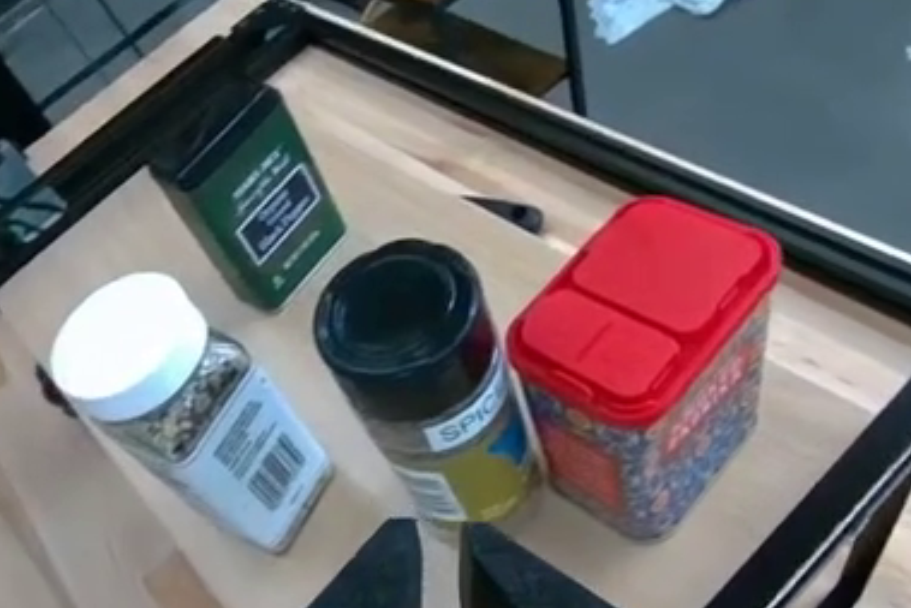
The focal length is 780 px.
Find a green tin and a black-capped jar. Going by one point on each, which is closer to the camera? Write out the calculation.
Green tin: at (258, 198), depth: about 32.0 cm
Black-capped jar: at (421, 366), depth: about 18.4 cm
Depths: 18.4 < 32.0
Answer: black-capped jar
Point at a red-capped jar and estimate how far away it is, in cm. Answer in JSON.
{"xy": [640, 366], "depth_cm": 19.0}
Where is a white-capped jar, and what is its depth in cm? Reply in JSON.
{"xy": [186, 404], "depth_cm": 22.5}
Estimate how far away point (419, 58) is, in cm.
67.3
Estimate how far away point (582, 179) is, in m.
0.545
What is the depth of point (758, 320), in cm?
20.4
